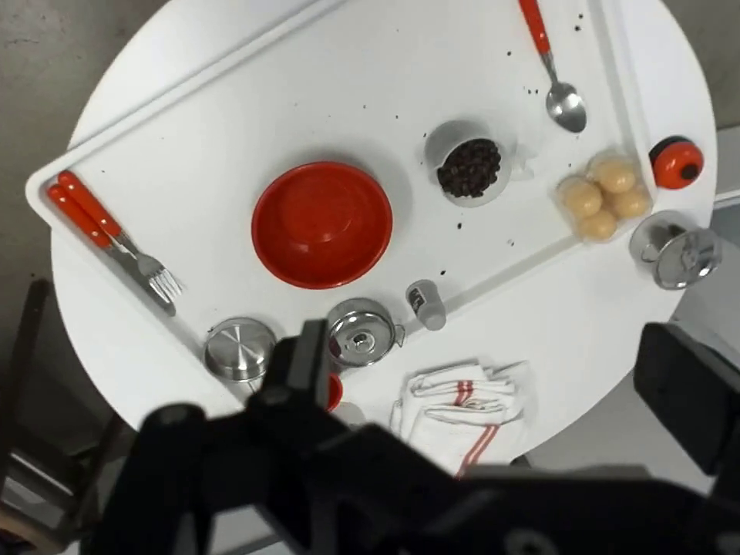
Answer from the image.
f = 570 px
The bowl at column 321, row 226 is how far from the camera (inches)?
27.6

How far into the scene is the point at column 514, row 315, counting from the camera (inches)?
33.6

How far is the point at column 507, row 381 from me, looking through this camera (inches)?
36.3

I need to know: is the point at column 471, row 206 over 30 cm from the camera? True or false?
True.

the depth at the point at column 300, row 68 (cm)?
60.7

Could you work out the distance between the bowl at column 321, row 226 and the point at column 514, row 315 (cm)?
34.0

